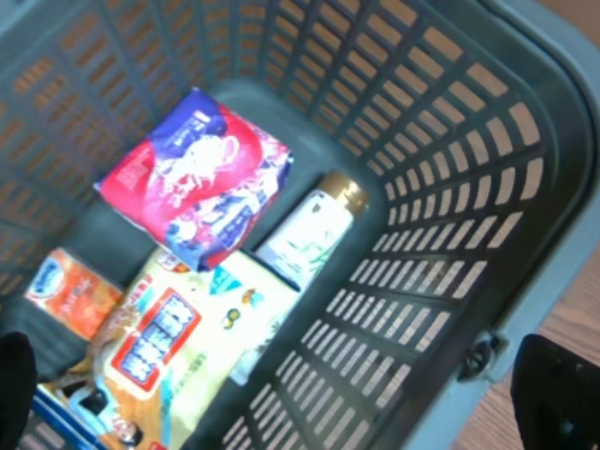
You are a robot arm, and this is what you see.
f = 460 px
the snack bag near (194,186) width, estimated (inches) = 4.9
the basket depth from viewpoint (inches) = 12.9
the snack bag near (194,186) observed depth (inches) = 15.4
